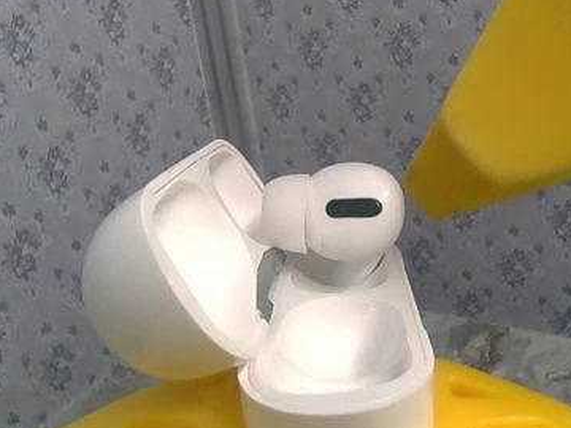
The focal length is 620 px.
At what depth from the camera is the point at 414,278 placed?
796 millimetres

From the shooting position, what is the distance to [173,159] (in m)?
0.766

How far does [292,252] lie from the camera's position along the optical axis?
8.0 centimetres

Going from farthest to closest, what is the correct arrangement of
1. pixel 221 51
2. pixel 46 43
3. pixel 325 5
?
pixel 221 51 → pixel 325 5 → pixel 46 43

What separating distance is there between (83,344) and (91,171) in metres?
0.184

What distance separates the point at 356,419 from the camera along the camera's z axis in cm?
5.8

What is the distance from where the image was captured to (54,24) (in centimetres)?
60.6

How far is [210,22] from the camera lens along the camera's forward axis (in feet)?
2.525

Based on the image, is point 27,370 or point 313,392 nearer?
point 313,392

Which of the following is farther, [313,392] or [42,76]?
[42,76]

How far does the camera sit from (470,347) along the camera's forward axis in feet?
2.107

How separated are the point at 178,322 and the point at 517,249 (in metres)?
0.695

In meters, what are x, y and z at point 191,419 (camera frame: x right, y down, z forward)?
(-0.011, 0.023, 0.073)

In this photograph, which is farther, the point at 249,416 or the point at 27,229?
the point at 27,229

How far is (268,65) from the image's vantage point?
0.786 meters

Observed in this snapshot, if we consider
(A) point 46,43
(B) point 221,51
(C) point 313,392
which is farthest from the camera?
(B) point 221,51

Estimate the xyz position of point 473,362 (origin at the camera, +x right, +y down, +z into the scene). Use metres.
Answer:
(0.187, 0.146, 0.620)

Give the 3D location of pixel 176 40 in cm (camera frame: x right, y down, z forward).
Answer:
(-13.1, -21.1, 74.7)

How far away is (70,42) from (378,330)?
2.056 ft

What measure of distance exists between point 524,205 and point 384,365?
2.176 ft

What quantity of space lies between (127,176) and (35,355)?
0.206 metres

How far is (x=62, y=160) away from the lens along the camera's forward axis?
636 millimetres

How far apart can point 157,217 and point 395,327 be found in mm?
29
